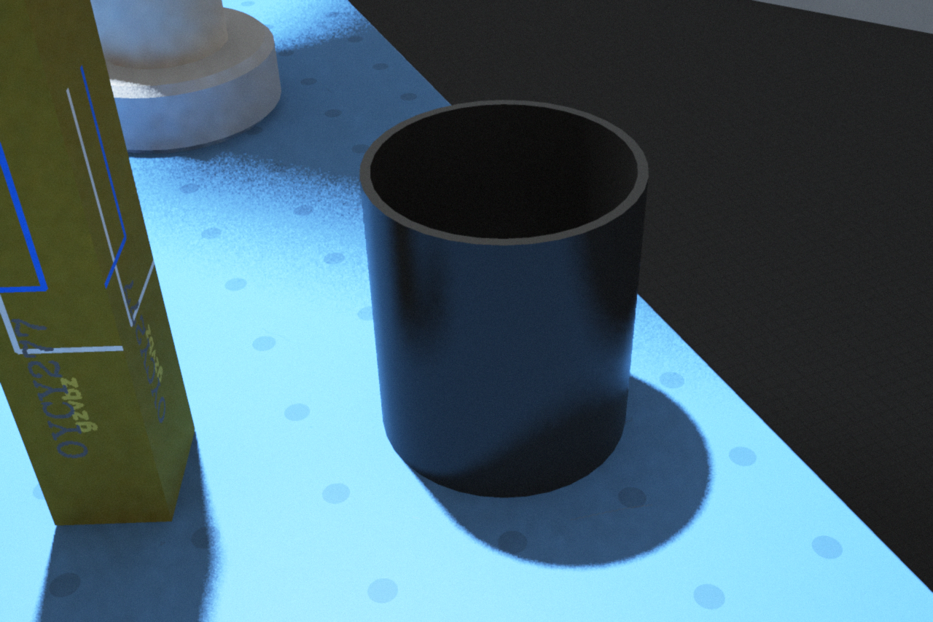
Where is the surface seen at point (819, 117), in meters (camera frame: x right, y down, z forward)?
(0.739, -0.405, 2.226)

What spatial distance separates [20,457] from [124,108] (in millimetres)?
202

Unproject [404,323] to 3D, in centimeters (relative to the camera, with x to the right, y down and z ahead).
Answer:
(-1.8, 0.4, 30.3)

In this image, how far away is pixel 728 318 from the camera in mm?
1694

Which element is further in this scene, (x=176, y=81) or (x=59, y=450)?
(x=176, y=81)

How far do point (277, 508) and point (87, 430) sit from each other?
6.2 centimetres

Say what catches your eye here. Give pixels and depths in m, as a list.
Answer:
- mug (504, 315): 0.286 m

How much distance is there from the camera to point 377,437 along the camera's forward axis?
1.156 ft

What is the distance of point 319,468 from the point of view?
0.34m

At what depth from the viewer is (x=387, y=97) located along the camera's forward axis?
21.71 inches

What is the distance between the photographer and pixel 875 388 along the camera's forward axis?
5.103ft

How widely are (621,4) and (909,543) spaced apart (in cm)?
178.9

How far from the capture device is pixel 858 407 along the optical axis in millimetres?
1524

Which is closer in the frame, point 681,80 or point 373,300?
point 373,300

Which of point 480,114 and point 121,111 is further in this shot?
point 121,111

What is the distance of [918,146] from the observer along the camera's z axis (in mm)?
2121

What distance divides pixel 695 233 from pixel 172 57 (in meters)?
1.49

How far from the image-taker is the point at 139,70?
502mm
